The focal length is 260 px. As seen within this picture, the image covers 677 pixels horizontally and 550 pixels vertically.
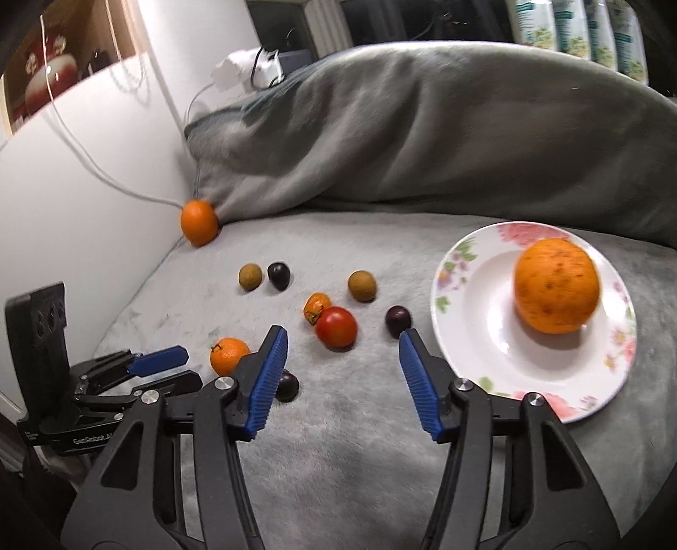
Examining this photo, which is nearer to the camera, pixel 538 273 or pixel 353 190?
pixel 538 273

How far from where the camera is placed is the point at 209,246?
0.38 metres

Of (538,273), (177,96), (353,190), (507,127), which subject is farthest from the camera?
(177,96)

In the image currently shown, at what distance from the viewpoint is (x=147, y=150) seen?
340 millimetres

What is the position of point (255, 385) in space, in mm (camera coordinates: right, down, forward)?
(-28, 39, 77)

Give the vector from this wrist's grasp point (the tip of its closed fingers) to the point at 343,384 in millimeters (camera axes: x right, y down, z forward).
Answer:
(1, 49, 46)

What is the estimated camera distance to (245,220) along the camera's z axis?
0.41 m

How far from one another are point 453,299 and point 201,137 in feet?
1.43

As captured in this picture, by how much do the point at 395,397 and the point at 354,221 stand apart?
216 millimetres

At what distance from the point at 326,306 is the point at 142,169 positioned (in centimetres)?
41.8

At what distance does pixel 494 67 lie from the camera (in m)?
0.15

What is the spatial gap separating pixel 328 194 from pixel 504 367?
28.7 cm

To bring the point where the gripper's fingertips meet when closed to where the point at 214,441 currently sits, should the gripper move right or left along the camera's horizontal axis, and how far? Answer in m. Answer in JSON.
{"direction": "left", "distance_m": 0.033}

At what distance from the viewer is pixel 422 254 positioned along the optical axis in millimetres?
247

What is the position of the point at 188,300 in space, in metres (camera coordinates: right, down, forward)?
(-0.198, 0.044, 0.296)

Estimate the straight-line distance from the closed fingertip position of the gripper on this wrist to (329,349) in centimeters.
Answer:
7.9

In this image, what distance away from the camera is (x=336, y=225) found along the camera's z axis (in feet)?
1.05

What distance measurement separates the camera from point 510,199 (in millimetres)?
238

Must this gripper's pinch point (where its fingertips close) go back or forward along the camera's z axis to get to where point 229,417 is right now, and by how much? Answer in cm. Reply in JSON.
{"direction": "back", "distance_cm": 6.6}

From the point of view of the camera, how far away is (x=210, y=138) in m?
0.35

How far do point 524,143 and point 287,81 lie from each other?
0.27 meters

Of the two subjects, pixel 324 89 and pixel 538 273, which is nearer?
pixel 538 273

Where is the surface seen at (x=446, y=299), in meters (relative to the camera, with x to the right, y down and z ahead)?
(0.075, 0.023, 0.174)

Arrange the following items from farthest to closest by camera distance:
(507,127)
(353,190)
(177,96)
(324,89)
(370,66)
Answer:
(177,96) → (353,190) → (324,89) → (370,66) → (507,127)

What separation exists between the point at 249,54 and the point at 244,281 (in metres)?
0.33

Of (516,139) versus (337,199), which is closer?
(516,139)

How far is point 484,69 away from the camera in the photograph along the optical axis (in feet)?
0.51
